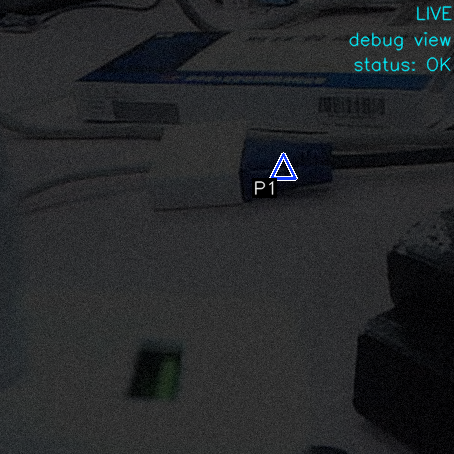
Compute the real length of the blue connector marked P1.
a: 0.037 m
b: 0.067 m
a
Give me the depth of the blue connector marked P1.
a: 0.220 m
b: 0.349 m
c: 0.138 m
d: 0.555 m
b
